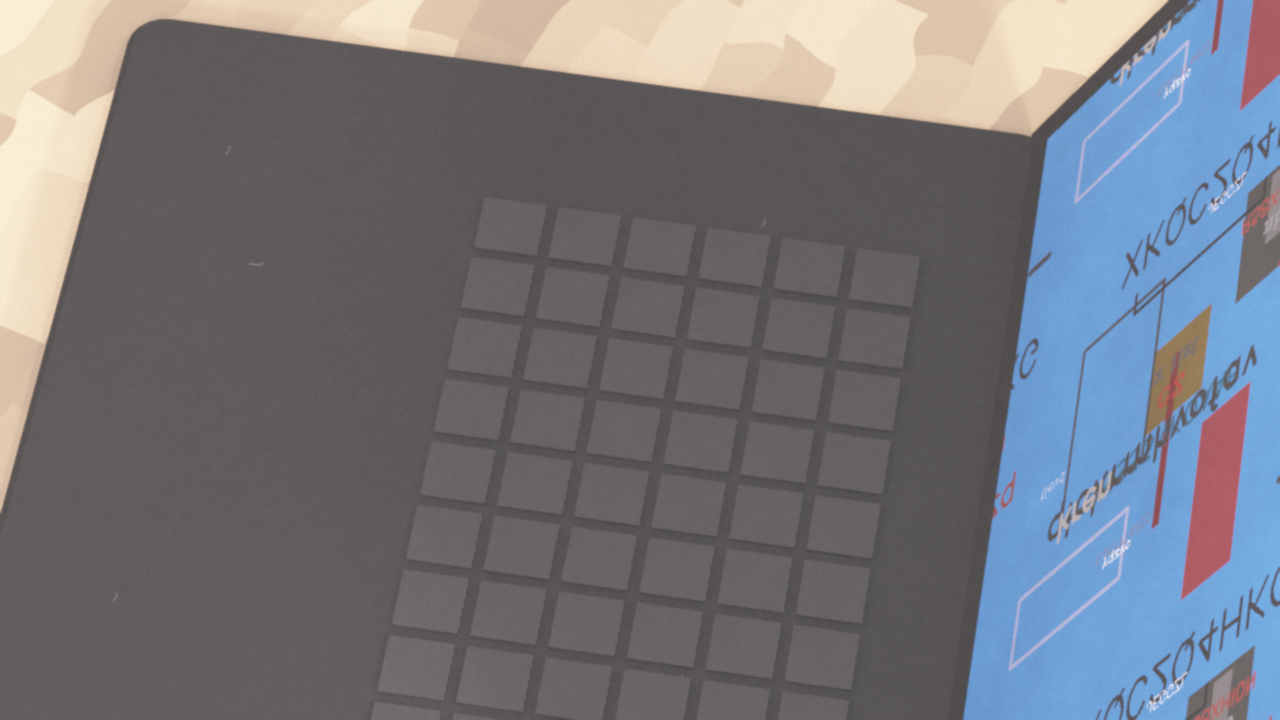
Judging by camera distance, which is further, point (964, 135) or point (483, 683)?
point (964, 135)

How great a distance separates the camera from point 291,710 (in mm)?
1327

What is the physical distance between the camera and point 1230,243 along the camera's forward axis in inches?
50.56

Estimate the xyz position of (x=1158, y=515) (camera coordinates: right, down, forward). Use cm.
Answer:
(11.7, 3.5, 126.1)

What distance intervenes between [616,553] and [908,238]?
121mm

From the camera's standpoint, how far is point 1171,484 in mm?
1261

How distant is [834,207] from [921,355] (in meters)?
0.050

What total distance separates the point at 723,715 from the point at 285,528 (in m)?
0.118

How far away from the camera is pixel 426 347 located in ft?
4.557

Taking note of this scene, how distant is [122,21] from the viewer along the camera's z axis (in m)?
1.463

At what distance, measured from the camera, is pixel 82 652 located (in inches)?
52.58

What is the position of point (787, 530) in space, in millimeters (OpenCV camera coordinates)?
(36, 41, 1358)

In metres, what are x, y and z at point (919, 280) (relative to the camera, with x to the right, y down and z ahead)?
(0.070, -0.020, 1.404)

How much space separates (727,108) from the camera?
56.47 inches

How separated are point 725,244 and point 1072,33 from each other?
12.2cm

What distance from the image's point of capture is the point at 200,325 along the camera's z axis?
4.566ft

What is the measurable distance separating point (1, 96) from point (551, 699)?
0.238m

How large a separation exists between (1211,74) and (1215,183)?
4.0 cm

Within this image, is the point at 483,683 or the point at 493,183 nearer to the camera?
the point at 483,683

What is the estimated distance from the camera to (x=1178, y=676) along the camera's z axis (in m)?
1.216
